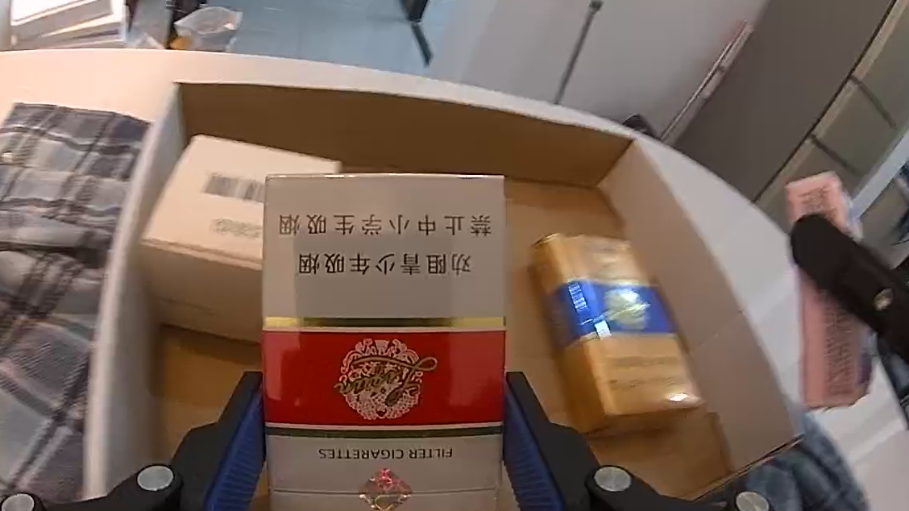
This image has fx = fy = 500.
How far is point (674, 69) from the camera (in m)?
1.407
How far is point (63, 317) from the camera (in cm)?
14.7
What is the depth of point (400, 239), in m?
0.111
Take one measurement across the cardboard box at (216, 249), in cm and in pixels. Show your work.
Actual span ≈ 6.4 cm
Opposite edges: (181, 326), (264, 148)
Span in the image = √((264 − 181)² + (326 − 148)²) = 196 px
